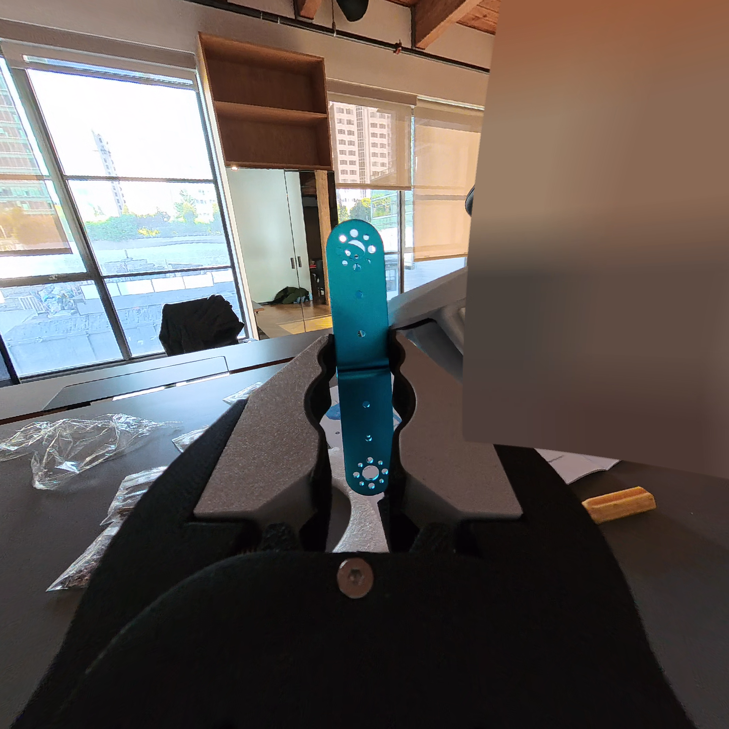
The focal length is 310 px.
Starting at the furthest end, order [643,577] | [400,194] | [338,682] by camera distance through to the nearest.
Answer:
[400,194], [643,577], [338,682]

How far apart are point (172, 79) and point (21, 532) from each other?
3.572m

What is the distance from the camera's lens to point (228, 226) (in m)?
3.128

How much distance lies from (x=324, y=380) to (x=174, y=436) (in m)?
0.345

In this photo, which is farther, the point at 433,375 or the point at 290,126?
the point at 290,126

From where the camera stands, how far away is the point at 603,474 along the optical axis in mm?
270

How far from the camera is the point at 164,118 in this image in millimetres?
2653

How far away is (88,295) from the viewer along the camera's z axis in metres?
2.811

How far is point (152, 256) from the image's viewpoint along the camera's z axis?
295.3 cm

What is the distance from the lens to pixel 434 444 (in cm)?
7.9

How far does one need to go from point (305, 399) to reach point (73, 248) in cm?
373.4

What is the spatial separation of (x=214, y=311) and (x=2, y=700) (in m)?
2.736

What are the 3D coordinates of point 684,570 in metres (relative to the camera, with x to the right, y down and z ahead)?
(0.202, 0.130, 0.193)

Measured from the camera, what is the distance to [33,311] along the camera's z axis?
2674mm

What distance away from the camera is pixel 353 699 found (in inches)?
1.53

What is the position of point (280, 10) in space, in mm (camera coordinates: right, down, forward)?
(-708, -2979, 2574)

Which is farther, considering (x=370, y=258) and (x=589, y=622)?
(x=370, y=258)
